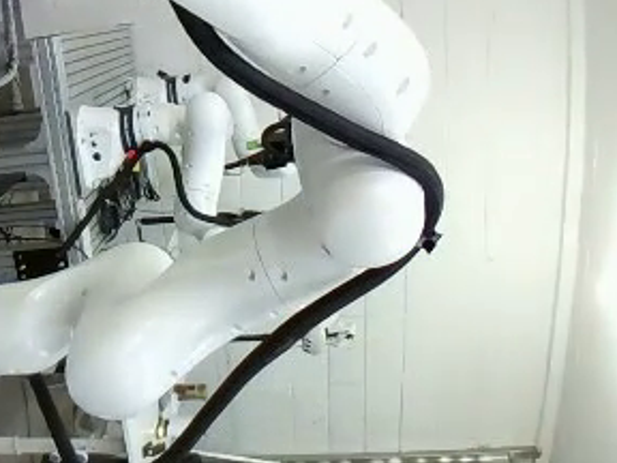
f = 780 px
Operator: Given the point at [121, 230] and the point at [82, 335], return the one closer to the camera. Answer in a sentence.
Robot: The point at [82, 335] is the nearer one.
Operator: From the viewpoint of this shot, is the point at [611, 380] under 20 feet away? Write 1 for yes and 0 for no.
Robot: 1
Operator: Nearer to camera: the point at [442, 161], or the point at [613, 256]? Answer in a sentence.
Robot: The point at [613, 256] sits closer.
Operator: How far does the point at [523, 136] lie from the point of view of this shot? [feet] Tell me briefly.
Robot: 12.0 feet.
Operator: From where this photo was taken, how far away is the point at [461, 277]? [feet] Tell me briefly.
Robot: Maybe 12.7 feet.
